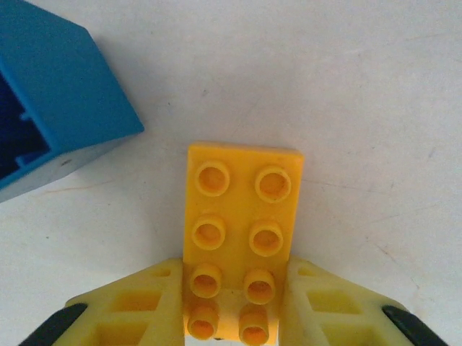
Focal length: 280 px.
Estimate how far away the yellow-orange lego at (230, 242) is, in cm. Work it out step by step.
Physical span ~ 3.1 cm
Edges: (184, 239), (289, 248)
Apparent span = sqrt((289 - 184)**2 + (248 - 239)**2) = 105 px
Distance from the camera = focal length * physical span / apparent span = 280 * 3.1 / 105 = 8.3 cm
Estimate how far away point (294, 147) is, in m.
0.08
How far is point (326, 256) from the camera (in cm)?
9.2
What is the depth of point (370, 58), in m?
0.08
